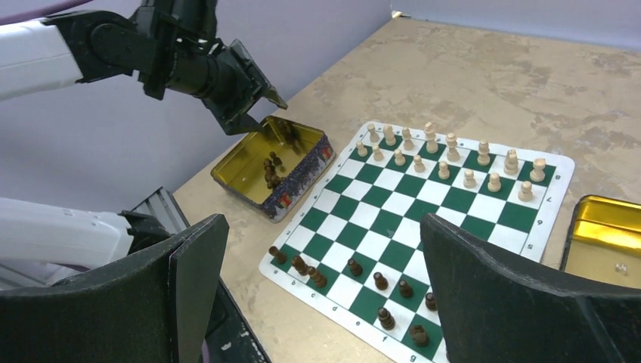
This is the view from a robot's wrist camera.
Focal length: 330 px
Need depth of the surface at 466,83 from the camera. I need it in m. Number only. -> 0.595
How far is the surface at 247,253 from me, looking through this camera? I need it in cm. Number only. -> 52.8
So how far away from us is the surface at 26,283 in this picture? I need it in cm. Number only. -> 62.1
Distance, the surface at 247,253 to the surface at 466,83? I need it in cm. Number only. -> 48.8
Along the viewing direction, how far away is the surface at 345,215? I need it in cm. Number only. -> 50.3
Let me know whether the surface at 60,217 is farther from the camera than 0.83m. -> No
